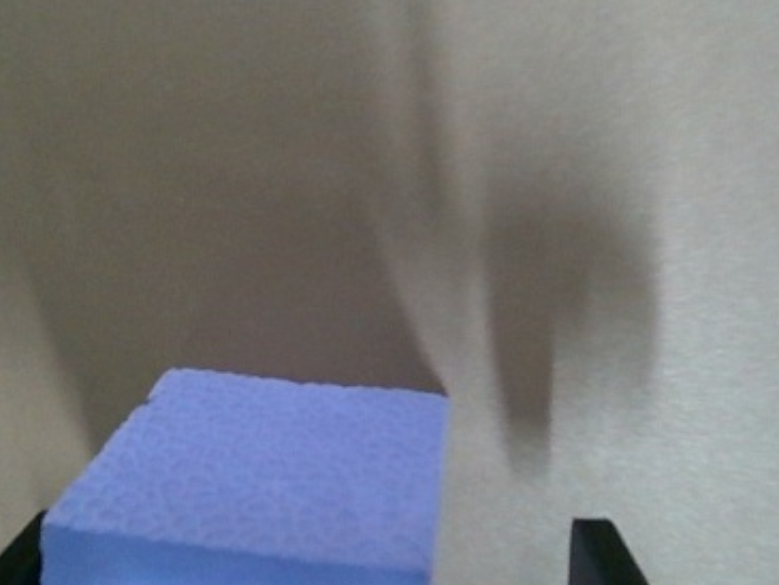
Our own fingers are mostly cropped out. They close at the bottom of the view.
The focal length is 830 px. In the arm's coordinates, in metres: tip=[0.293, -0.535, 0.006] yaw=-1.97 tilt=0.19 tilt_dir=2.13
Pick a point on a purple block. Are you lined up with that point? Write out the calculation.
Purple block: pixel (259, 549)
Where the gripper would land: (328, 561)
Gap right in the image ≈ -0.003 m
Gap up in the image ≈ 0.029 m
Image right, in the arm's axes = (cos(yaw), sin(yaw)) = (cos(-1.97), sin(-1.97)) = (-0.389, -0.921)
Image up, in the arm's axes = (-sin(yaw), cos(yaw)) = (0.921, -0.389)
Move = gap right × image right + gap up × image up = -0.003 × (-0.389, -0.921) + 0.029 × (0.921, -0.389) = (0.028, -0.009) m
New position = tip + move = (0.293, -0.535) + (0.028, -0.009) = (0.321, -0.544) m
Distance to move = √(0.028² + (-0.009)²) = 0.029 m
Lined up (within 0.02 m)? 0.029 ≥ 0.02, so no
